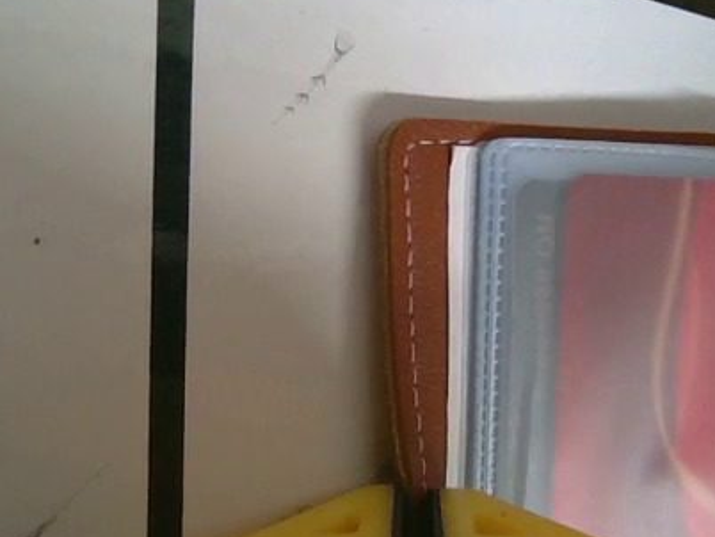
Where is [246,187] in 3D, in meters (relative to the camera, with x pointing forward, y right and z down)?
(0.082, -0.013, -0.009)

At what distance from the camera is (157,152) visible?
7.8 centimetres

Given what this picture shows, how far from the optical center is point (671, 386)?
0.341 ft

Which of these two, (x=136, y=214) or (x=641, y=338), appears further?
(x=641, y=338)

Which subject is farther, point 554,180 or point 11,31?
point 554,180

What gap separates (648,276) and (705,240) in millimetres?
12

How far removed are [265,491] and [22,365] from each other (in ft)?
0.104

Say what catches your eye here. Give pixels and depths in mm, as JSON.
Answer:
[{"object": "red credit card", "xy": [680, 351], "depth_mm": 104}]

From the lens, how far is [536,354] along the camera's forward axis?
0.094 m

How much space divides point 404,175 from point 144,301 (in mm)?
33

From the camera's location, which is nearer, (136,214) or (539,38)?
(136,214)

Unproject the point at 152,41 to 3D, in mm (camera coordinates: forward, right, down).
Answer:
(76, -22, -24)

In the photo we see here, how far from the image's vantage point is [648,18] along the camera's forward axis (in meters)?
0.110

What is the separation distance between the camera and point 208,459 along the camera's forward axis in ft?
0.273

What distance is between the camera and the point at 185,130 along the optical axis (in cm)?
7.9

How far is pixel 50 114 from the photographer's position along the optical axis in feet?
0.238

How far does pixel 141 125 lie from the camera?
0.077 m
